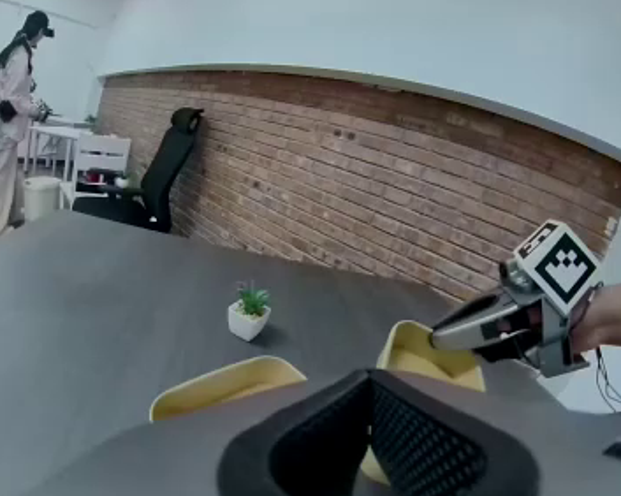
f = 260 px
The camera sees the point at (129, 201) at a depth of 164.5 centimeters.
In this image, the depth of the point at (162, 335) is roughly 37.4 centimeters.
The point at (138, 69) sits 210.0 centimeters from the camera.
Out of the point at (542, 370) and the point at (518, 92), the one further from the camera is the point at (518, 92).
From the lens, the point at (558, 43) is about 46.0 centimeters away.
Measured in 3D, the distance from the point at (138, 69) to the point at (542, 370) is 326.6 centimeters.
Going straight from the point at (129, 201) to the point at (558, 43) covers 230.4 centimeters.
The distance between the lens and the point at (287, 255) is 130.6 centimeters.
